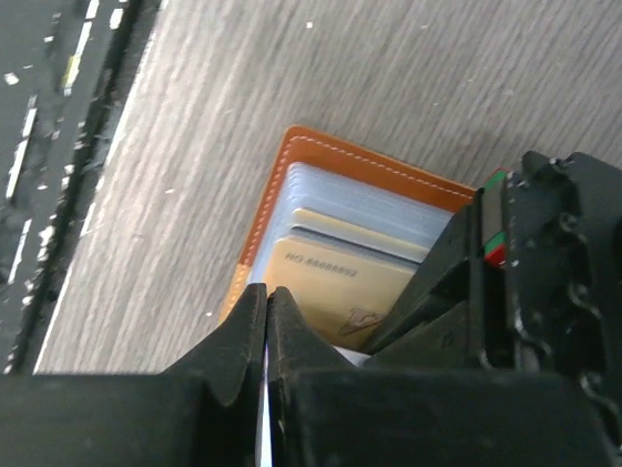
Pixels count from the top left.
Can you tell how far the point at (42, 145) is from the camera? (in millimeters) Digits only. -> 165
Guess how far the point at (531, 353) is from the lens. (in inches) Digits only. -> 3.9
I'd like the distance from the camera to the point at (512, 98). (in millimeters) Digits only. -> 178
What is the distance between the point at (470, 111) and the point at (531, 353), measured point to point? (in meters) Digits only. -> 0.104
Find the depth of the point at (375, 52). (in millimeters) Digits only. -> 168
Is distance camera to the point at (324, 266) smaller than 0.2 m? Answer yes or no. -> Yes.
